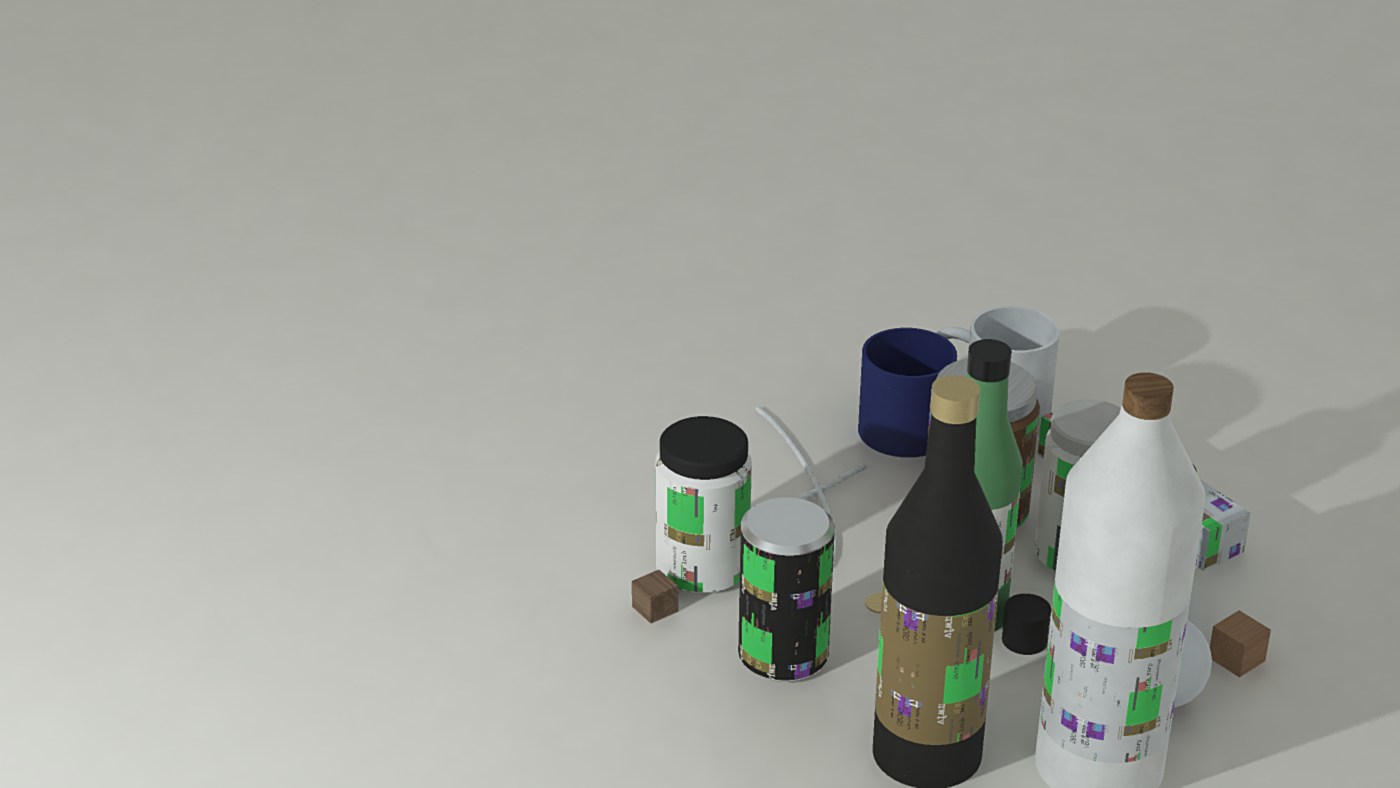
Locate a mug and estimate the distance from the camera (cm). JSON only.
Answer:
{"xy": [900, 388], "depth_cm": 191.1}

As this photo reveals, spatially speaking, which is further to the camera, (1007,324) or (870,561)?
(1007,324)

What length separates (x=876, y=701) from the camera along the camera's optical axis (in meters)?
1.616

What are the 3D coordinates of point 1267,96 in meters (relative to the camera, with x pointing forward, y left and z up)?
(2.515, -0.601, 0.315)

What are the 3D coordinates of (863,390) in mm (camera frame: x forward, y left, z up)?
(1943, -134, 3)

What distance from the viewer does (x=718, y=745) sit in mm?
1650

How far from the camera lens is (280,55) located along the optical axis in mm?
2581

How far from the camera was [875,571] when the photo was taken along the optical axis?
1818mm

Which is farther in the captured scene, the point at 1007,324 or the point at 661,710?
the point at 1007,324

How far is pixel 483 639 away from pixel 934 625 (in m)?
0.376

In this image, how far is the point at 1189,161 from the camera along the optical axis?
2389 mm

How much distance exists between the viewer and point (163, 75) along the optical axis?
253.8 cm

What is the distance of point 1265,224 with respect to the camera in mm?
2281

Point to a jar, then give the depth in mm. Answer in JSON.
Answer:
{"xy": [701, 502], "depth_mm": 1740}

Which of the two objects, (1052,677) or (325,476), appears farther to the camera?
(325,476)

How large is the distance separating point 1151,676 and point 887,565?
18.6 centimetres

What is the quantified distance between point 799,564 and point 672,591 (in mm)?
148

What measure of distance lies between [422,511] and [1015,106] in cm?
91.3

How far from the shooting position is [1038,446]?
76.60 inches
